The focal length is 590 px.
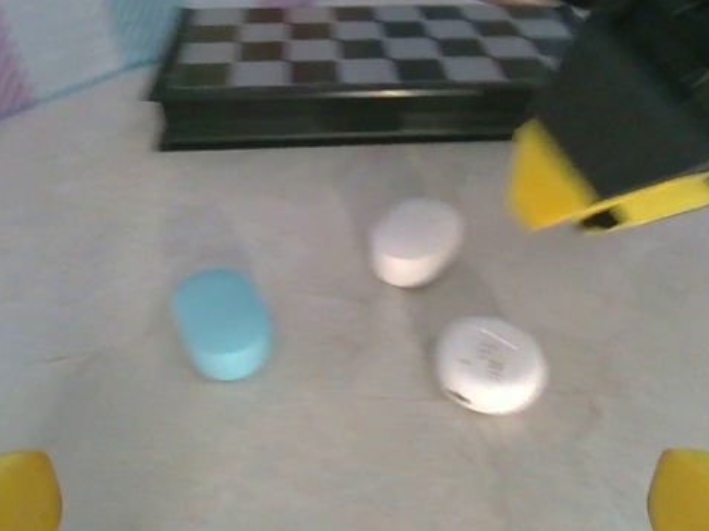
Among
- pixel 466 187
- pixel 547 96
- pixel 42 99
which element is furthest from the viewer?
pixel 42 99

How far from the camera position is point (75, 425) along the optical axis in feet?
0.843

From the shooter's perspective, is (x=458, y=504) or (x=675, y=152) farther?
(x=458, y=504)

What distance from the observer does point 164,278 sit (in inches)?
12.90

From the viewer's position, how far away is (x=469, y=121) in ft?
1.421

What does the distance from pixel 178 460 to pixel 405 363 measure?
0.368 ft

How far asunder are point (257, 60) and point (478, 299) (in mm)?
258

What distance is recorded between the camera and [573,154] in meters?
0.183

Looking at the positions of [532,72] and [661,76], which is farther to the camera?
[532,72]

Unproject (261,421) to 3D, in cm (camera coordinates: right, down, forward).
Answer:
(-4.1, 6.9, 26.0)

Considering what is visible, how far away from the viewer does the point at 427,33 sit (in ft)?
1.614

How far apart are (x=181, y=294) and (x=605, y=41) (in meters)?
0.209

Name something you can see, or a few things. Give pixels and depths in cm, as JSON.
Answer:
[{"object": "round white case", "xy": [491, 364], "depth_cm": 26.1}, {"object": "oval white case", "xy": [415, 240], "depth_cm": 31.4}, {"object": "blue case", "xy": [220, 325], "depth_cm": 26.9}]

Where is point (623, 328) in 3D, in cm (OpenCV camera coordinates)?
(13.9, 3.3, 30.5)

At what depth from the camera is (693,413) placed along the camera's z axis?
0.875 feet

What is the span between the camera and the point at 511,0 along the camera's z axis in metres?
0.735

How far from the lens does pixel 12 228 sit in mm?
358

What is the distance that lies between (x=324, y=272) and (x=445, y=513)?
148 mm
